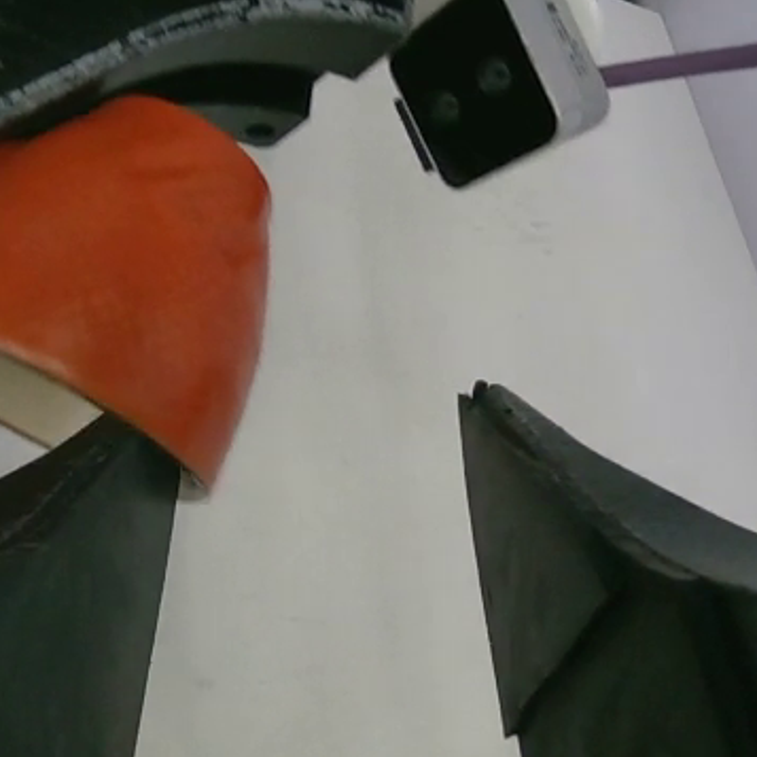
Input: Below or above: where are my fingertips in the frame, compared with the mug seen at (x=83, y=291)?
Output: below
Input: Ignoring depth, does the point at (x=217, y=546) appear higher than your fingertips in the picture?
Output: no
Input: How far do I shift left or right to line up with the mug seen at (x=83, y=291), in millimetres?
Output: 33 to the left
